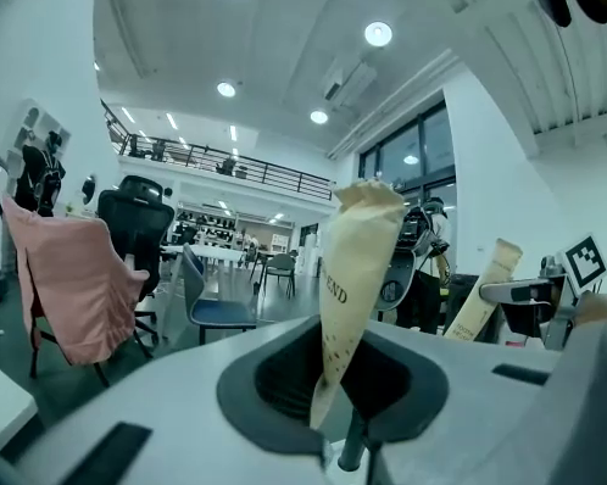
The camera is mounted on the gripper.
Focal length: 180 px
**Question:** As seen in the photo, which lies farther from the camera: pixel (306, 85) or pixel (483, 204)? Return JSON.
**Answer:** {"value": "pixel (306, 85)"}

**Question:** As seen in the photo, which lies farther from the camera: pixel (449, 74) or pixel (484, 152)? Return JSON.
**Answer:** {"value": "pixel (449, 74)"}

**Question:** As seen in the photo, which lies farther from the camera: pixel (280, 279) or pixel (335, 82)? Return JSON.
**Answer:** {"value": "pixel (280, 279)"}

